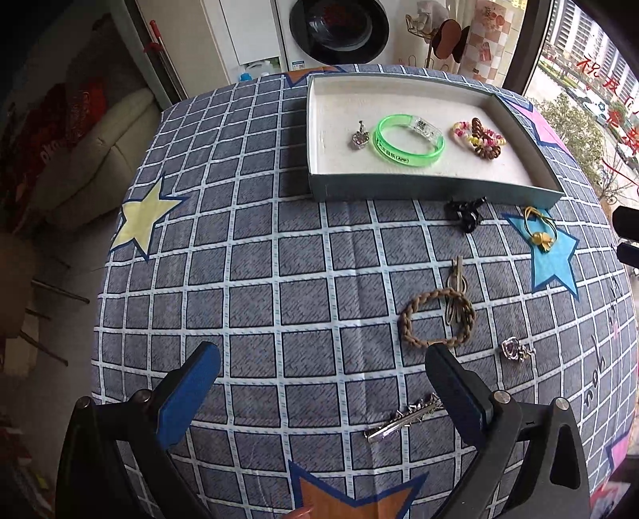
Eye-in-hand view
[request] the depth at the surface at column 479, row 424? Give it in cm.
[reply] 5.5
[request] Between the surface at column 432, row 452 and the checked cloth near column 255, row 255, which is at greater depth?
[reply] checked cloth near column 255, row 255
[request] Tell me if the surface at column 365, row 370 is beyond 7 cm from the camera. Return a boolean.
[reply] true
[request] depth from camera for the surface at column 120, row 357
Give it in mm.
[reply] 178
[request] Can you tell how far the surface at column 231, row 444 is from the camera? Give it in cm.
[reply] 14.8
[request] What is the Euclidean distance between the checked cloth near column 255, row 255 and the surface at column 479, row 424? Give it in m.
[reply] 0.193
